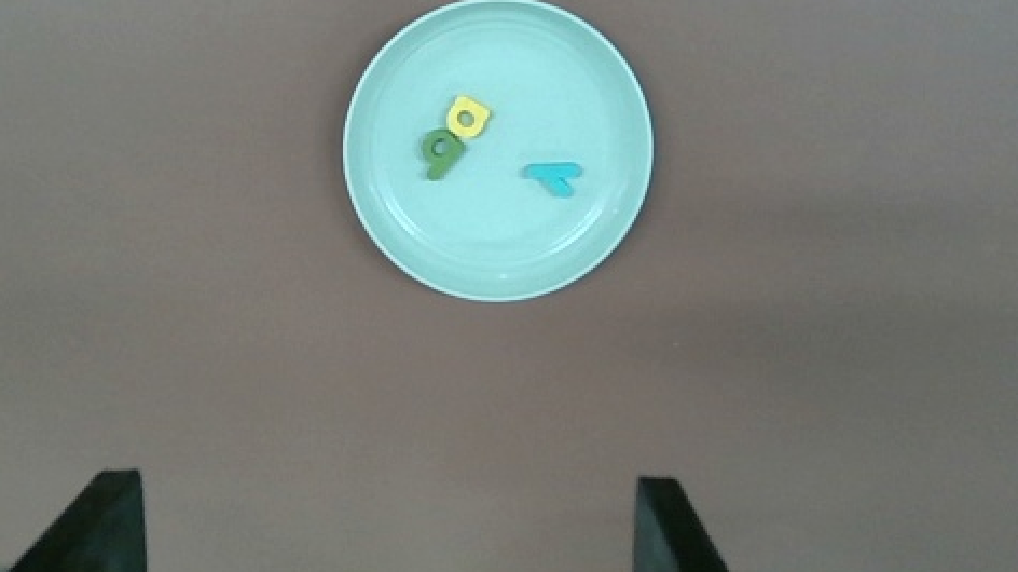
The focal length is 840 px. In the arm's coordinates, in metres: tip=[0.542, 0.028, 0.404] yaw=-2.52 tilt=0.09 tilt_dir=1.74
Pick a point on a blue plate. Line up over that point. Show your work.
Blue plate: at (492, 232)
Spot straight below the gripper: (452, 163)
Error right in the image ≈ 0.027 m
Error up in the image ≈ -0.049 m
Image right, in the arm's axes = (cos(yaw), sin(yaw)) = (cos(-2.52), sin(-2.52)) = (-0.813, -0.582)
Image up, in the arm's axes = (-sin(yaw), cos(yaw)) = (0.582, -0.813)
Move = error right × image right + error up × image up = 0.027 × (-0.813, -0.582) + (-0.049) × (0.582, -0.813) = (-0.050, 0.024) m
Target = tip + move = (0.542, 0.028) + (-0.050, 0.024) = (0.492, 0.052) m
Distance to move = √((-0.050)² + 0.024²) = 0.055 m
Lined up before the move (within 0.02 m)? 0.055 ≥ 0.02, so no
